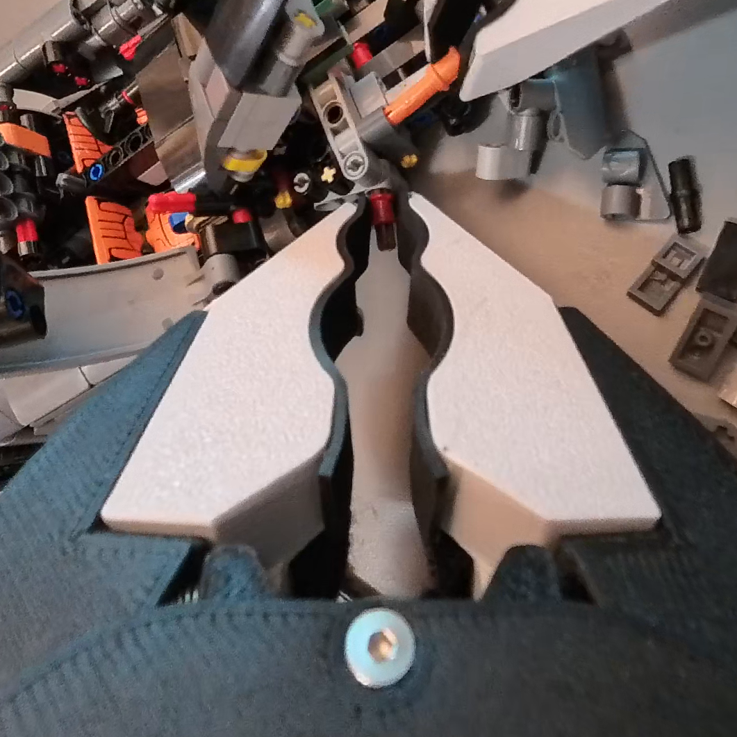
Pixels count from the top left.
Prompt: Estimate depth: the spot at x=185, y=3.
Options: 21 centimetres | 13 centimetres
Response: 13 centimetres

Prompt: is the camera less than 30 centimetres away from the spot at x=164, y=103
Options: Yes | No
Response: Yes

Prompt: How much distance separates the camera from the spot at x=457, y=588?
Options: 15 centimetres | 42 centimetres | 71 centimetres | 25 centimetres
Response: 15 centimetres

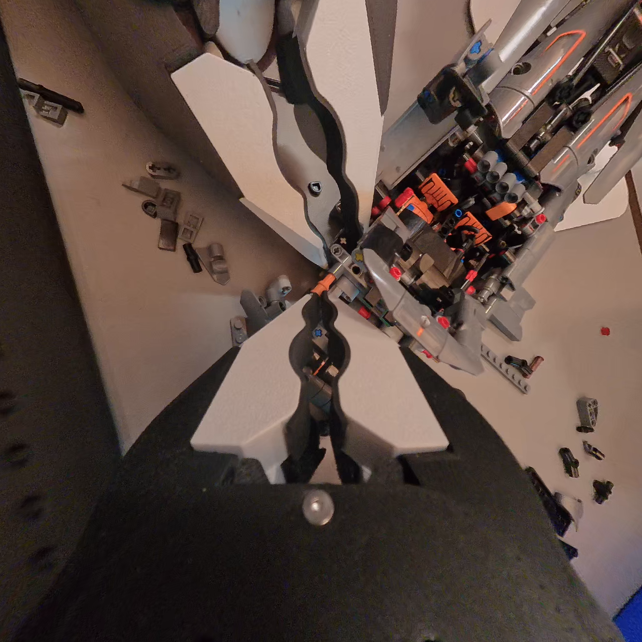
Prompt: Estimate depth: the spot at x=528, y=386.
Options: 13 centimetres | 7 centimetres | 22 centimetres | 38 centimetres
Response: 22 centimetres

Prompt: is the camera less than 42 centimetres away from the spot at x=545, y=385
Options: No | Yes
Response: Yes

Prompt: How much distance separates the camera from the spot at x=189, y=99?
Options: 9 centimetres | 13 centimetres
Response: 9 centimetres

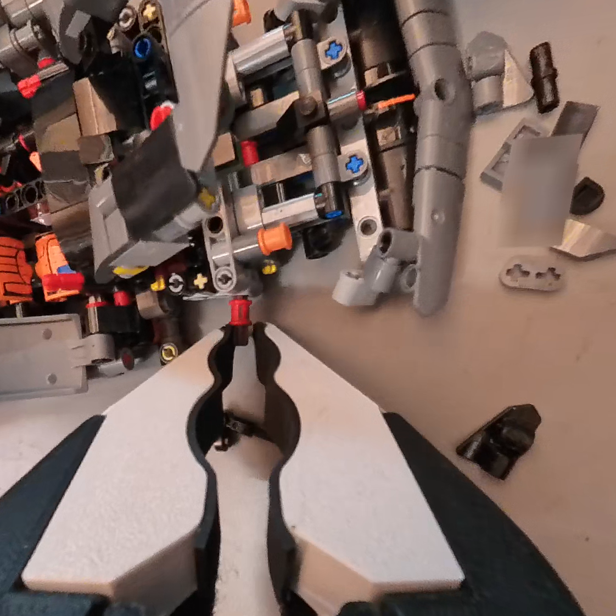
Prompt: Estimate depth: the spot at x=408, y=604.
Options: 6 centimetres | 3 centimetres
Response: 6 centimetres

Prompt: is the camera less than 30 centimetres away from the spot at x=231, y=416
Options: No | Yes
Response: Yes

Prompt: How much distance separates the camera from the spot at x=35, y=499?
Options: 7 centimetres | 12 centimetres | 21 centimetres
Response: 7 centimetres

